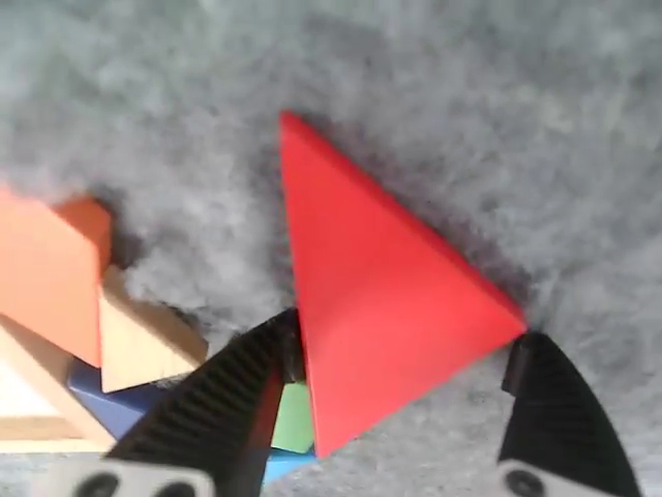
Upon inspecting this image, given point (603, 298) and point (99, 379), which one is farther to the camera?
point (99, 379)

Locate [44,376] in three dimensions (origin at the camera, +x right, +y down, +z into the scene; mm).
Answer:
(-73, 35, 123)

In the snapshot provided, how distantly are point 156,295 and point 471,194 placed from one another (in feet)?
0.236

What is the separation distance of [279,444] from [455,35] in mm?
122

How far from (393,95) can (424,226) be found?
0.027 metres

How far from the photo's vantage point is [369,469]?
0.554 ft

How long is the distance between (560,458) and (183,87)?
0.085 meters

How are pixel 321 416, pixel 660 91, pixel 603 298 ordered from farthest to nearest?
pixel 321 416
pixel 603 298
pixel 660 91

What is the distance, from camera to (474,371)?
4.79 inches

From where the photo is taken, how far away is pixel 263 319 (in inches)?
4.45

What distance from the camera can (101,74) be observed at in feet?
0.238

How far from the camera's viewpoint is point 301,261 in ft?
0.303

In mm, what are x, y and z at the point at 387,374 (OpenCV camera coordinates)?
(15, 32, 114)

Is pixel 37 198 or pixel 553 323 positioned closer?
pixel 37 198

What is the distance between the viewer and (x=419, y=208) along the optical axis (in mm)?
87

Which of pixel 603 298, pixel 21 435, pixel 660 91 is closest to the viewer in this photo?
pixel 660 91

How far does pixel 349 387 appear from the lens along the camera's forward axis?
118 mm

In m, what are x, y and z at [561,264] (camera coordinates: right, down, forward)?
(0.047, 0.004, 0.095)

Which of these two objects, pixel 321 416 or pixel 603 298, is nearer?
pixel 603 298

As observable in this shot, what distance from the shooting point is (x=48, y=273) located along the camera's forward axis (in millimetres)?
95

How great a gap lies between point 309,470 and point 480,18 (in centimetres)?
15.9

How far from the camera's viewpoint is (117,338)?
10.9 cm

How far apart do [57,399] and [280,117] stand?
0.108m
